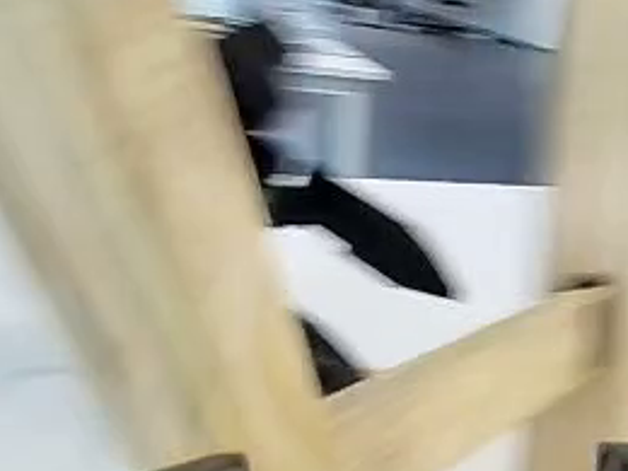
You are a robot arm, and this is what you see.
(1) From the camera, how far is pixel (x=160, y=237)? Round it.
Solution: 12 centimetres
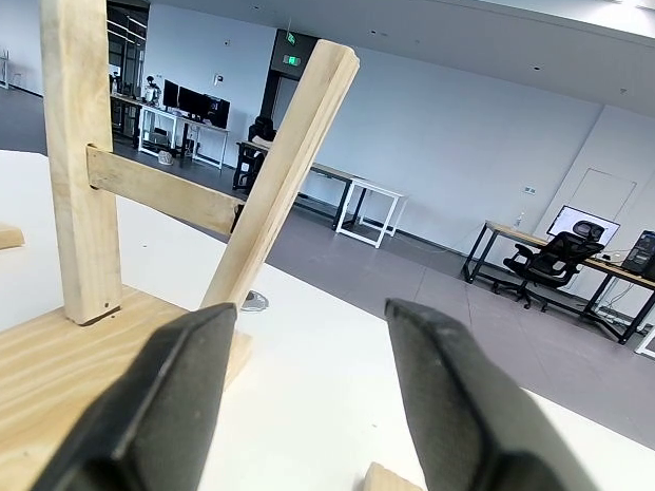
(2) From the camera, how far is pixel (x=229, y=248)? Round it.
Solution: 20 centimetres
